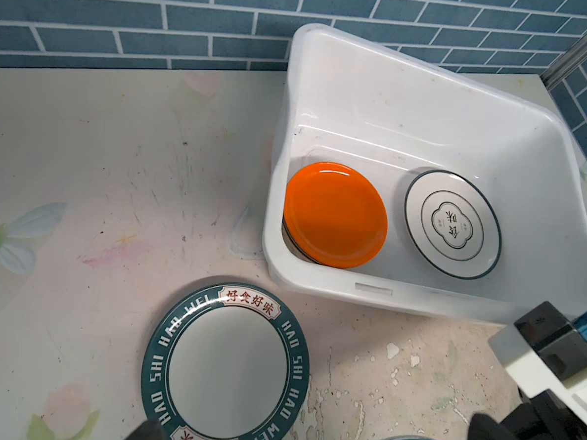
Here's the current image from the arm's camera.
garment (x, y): not found
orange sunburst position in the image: no orange sunburst in this image
the surface at <3, 374>-to-white motif plate at <451, 222> depth gap: 20.4 centimetres
plastic bin in frame: yes
